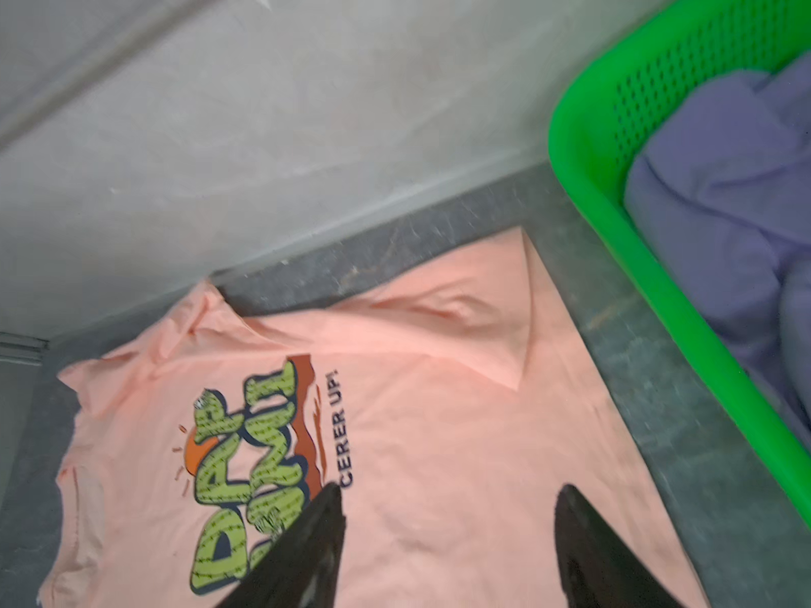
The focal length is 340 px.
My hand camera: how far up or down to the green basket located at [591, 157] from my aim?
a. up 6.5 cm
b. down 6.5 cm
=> a.
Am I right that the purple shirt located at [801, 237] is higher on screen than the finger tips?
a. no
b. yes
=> b.
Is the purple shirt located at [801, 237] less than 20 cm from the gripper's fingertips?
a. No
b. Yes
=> a.
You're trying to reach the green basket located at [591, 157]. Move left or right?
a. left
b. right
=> b.
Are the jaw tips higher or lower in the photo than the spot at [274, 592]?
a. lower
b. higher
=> b.
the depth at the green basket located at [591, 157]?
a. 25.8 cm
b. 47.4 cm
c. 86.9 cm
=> a.
